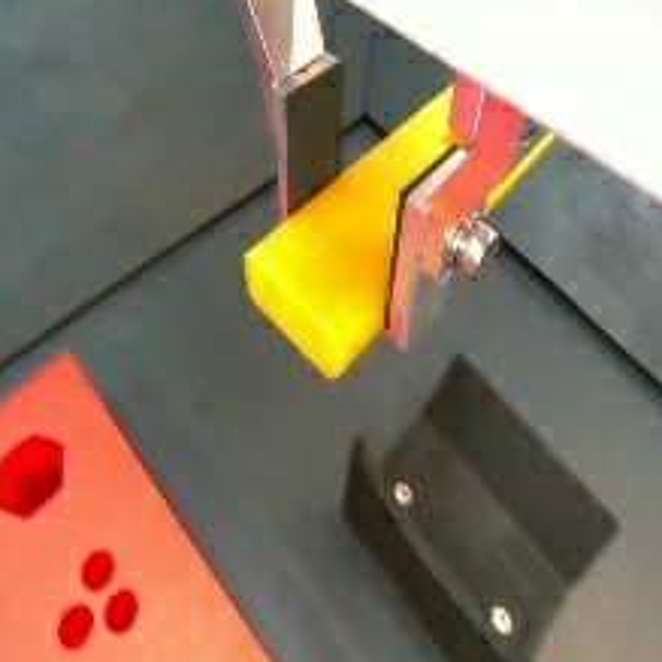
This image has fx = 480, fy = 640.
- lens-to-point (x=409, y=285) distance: 12.6 cm
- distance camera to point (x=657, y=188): 6.4 cm
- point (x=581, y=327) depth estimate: 37.6 cm
